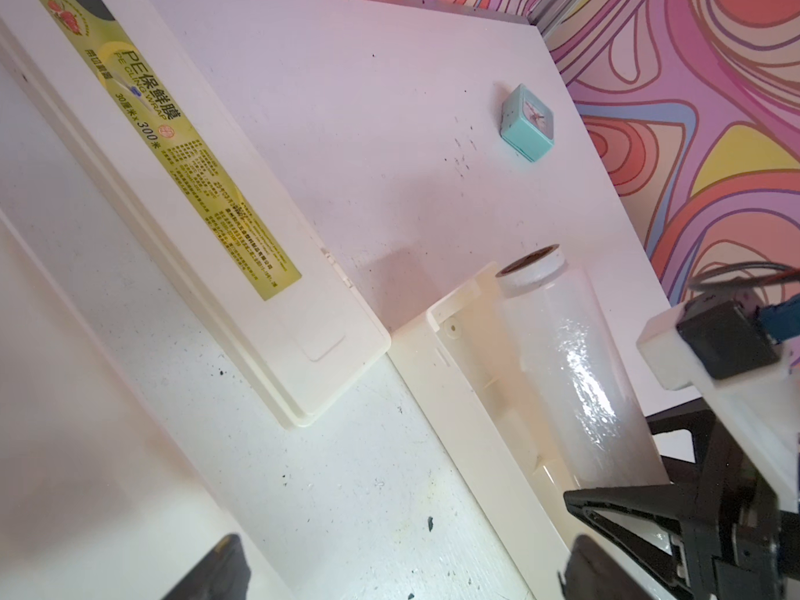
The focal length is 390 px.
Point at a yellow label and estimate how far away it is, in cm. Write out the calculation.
Location: (94, 32)
Edge pixels: (150, 149), (188, 120)
Size in pixels = sqrt((188 - 150)^2 + (149 - 120)^2) = 48 px
Physical size: about 3.0 cm
Distance from the camera = focal length * physical size / size in pixels = 390 * 3.0 / 48 = 24.4 cm
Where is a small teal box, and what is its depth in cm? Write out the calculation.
Location: (524, 117)
Edge pixels: (504, 102), (551, 147)
Size in pixels = sqrt((551 - 504)^2 + (147 - 102)^2) = 65 px
Physical size: about 7.6 cm
Distance from the camera = focal length * physical size / size in pixels = 390 * 7.6 / 65 = 45.6 cm
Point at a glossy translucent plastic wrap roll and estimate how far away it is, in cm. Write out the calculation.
Location: (571, 362)
Edge pixels: (537, 392), (620, 359)
Size in pixels = sqrt((620 - 537)^2 + (392 - 359)^2) = 89 px
Physical size: about 5.3 cm
Distance from the camera = focal length * physical size / size in pixels = 390 * 5.3 / 89 = 23.2 cm
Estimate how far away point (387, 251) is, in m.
0.324
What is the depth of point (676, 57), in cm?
53.0
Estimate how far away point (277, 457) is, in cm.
23.8
